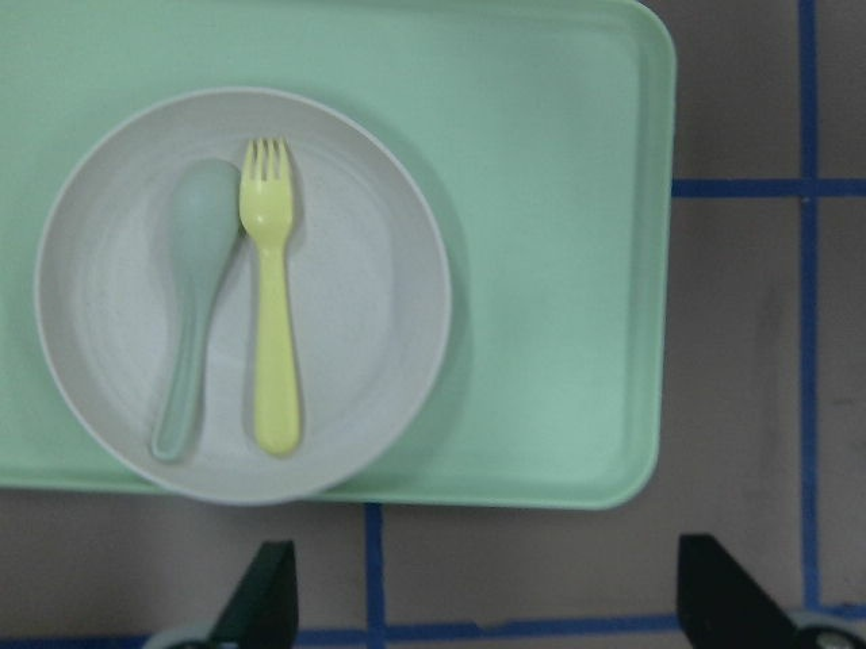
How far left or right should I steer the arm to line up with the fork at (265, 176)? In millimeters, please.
Left 101 mm.
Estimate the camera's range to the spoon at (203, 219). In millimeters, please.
316 mm.
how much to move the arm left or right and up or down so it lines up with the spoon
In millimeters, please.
Left 130 mm, up 95 mm.
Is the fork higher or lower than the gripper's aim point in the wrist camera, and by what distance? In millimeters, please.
Up 118 mm.
